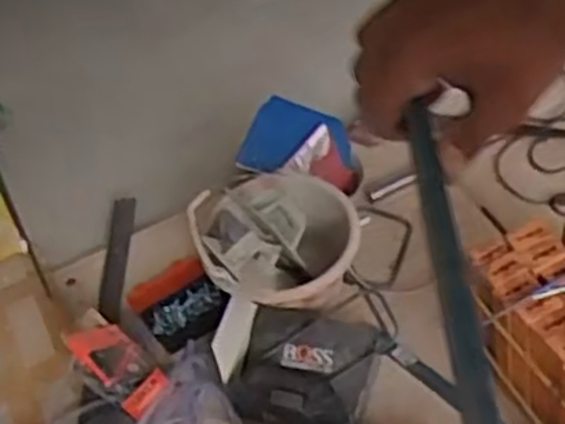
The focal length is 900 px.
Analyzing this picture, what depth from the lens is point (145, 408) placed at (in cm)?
136.7

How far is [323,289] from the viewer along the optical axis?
1.394 meters

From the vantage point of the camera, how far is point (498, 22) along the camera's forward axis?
435 mm

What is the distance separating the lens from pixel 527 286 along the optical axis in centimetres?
124.3

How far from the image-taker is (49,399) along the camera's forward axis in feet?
4.714

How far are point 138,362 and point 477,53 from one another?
102.0 centimetres

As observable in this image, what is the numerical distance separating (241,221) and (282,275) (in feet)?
0.364

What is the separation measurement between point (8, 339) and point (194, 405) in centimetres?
38.9

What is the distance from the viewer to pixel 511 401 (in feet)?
4.500

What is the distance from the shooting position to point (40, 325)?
5.233 ft

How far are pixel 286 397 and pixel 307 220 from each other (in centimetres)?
29.3

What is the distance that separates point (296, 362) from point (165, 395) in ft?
0.682

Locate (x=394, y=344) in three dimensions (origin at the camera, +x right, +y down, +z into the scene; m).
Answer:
(0.179, 0.212, 1.424)

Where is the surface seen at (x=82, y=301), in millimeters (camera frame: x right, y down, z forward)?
(-357, 161, 1609)

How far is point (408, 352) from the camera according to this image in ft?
4.691

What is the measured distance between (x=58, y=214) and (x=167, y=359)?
2.369 feet

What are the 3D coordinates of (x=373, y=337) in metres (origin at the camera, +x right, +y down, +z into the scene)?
(0.143, 0.198, 1.402)

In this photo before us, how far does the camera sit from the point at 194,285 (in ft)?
4.968
